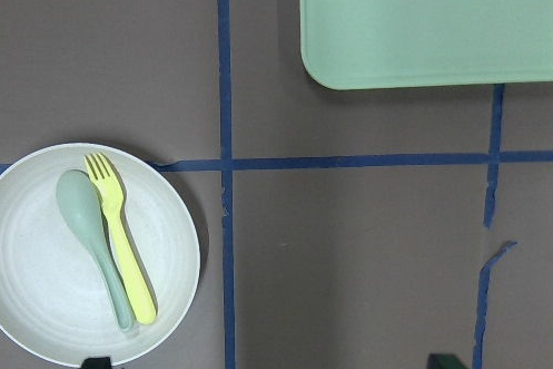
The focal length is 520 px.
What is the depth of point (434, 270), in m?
0.477
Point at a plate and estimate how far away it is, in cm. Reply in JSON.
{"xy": [39, 285], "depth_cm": 47.1}
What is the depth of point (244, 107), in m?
0.446
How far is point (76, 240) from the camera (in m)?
0.465
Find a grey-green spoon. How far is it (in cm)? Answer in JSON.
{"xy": [77, 194], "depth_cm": 44.3}
